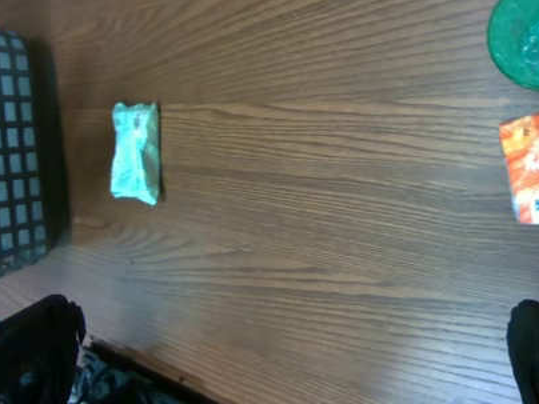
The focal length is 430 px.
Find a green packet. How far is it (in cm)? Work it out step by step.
Pixel: (136, 166)
Edge pixels: (135, 197), (137, 105)
Size in pixels = √((137 − 135)² + (197 − 105)²) = 92 px
Real size ≈ 11.4 cm
Distance from the camera = focal length × real size / size in pixels = 430 × 11.4 / 92 = 53.3 cm
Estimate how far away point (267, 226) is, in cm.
46.4
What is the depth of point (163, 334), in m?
0.584
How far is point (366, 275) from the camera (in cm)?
40.5
